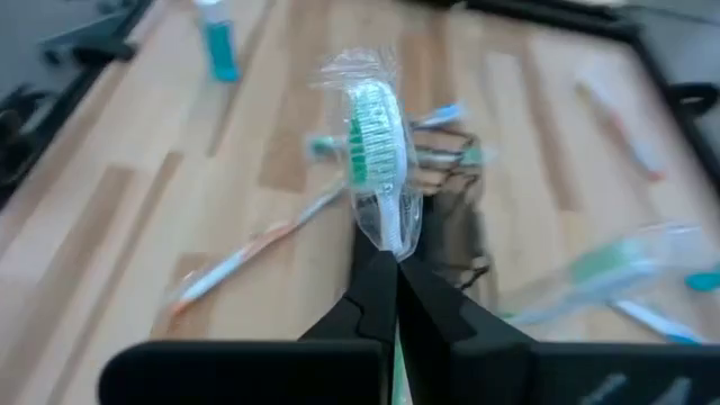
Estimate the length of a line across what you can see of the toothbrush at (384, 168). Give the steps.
Actual size ≈ 2.0 cm
Opposite edges: (349, 168), (406, 168)
Size in pixels = 406 - 349 = 57 px
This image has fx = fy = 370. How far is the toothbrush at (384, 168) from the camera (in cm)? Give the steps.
Depth = focal length × actual size / size in pixels = 370 × 2.0 / 57 = 13.0 cm
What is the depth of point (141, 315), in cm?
26.4
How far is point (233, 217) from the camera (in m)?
0.32
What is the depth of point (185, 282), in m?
0.28
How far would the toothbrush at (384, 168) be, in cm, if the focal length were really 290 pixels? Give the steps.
Depth = focal length × actual size / size in pixels = 290 × 2.0 / 57 = 10.2 cm
